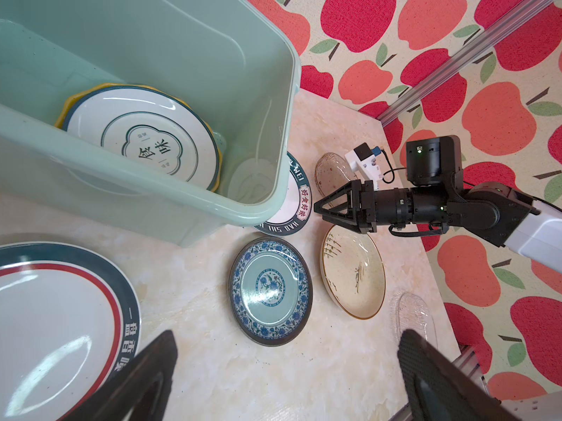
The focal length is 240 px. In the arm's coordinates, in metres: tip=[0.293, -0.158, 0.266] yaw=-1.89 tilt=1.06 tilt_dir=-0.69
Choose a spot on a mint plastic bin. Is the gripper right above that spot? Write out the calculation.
Mint plastic bin: at (175, 66)
Spot straight below the gripper: (171, 340)
Offset right in the image ≈ -0.074 m
Offset up in the image ≈ 0.321 m
Image right, in the arm's axes = (cos(yaw), sin(yaw)) = (cos(-1.89), sin(-1.89)) = (-0.314, -0.949)
Image up, in the arm's axes = (-sin(yaw), cos(yaw)) = (0.949, -0.314)
Move = offset right * image right + offset up * image up = -0.074 * (-0.314, -0.949) + 0.321 * (0.949, -0.314) = (0.328, -0.031) m
Goal = tip + move = (0.293, -0.158) + (0.328, -0.031) = (0.621, -0.189) m
Length of the move = sqrt(0.328^2 + (-0.031)^2) = 0.329 m
Lined up (within 0.02 m)? 0.329 >= 0.02, so no
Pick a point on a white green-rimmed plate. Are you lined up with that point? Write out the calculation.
White green-rimmed plate: at (139, 146)
Spot straight below the gripper: (171, 340)
Offset right in the image ≈ -0.089 m
Offset up in the image ≈ 0.219 m
Image right, in the arm's axes = (cos(yaw), sin(yaw)) = (cos(-1.89), sin(-1.89)) = (-0.314, -0.949)
Image up, in the arm's axes = (-sin(yaw), cos(yaw)) = (0.949, -0.314)
Move = offset right * image right + offset up * image up = -0.089 * (-0.314, -0.949) + 0.219 * (0.949, -0.314) = (0.236, 0.016) m
Goal = tip + move = (0.293, -0.158) + (0.236, 0.016) = (0.529, -0.142) m
Length of the move = sqrt(0.236^2 + 0.016^2) = 0.237 m
Lined up (within 0.02 m)? 0.237 >= 0.02, so no
